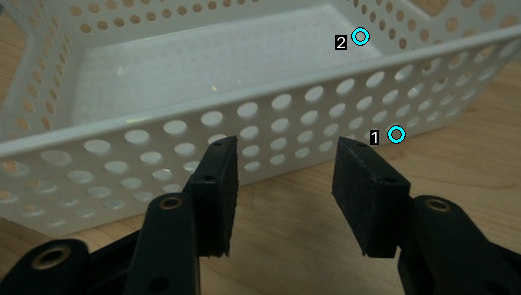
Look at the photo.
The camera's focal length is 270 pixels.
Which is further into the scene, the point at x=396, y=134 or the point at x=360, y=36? The point at x=360, y=36.
